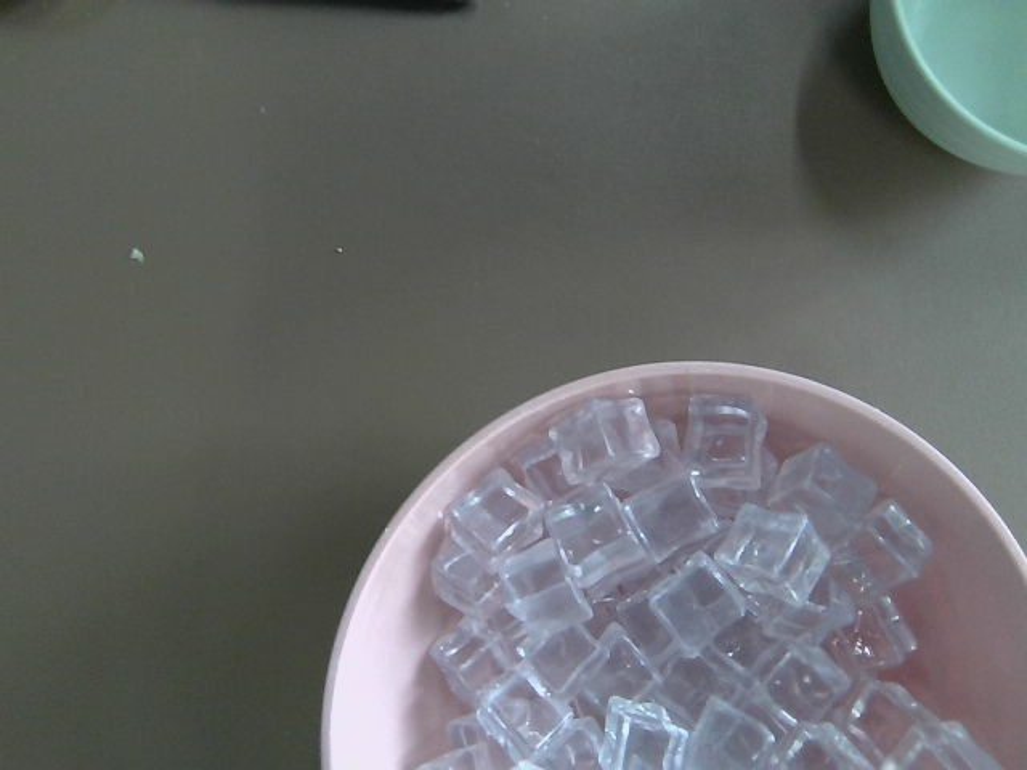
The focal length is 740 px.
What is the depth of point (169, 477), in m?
0.30
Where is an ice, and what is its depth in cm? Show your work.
Pixel: (772, 552)
Opposite edges: (732, 526), (817, 578)
Size in pixels = √((817 − 732)² + (578 − 526)²) = 100 px
Real size ≈ 3.0 cm
Distance = focal length × real size / size in pixels = 740 × 3.0 / 100 = 22.2 cm
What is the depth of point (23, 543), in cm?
29.9
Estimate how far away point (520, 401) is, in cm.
30.2
